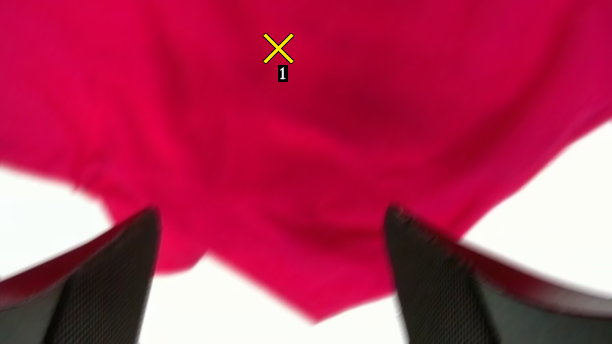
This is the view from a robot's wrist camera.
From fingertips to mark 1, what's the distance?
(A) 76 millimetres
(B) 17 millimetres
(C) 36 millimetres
A
